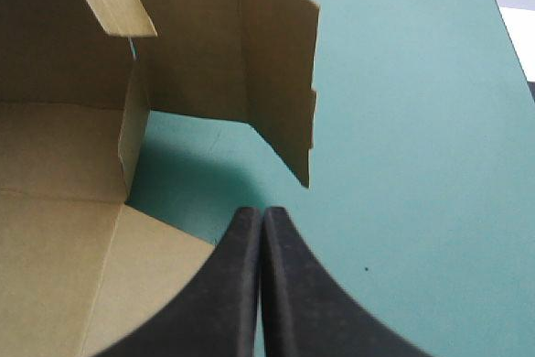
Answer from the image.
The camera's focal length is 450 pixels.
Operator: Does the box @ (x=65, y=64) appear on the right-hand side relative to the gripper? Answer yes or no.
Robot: No
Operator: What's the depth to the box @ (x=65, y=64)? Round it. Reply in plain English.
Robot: Estimated at 40 cm.
